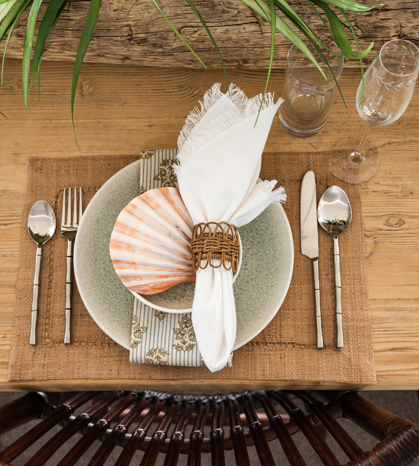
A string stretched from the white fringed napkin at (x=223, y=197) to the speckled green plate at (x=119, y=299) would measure 0.188 metres.
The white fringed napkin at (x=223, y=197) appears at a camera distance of 0.638 metres.
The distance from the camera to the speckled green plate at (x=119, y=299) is 0.684 metres.
